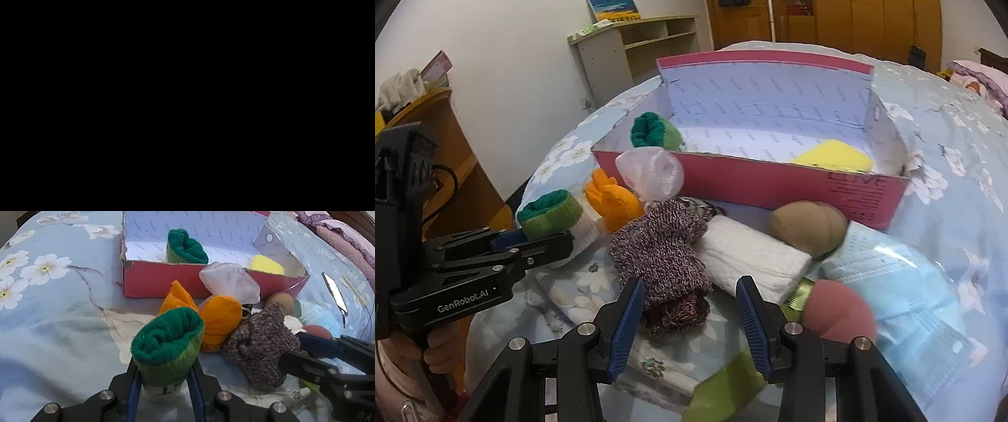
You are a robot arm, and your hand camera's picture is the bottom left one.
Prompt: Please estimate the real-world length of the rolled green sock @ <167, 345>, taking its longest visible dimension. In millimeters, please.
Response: Around 53 millimeters long.

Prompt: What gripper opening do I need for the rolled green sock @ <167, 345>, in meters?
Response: Looks like 0.035 meters.

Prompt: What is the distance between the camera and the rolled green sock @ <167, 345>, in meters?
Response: That's 0.094 meters.

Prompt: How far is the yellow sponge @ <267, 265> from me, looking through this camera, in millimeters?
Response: 260 millimeters or so.

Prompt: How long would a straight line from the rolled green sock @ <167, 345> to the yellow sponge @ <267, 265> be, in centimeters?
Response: 25.3 centimeters or so.

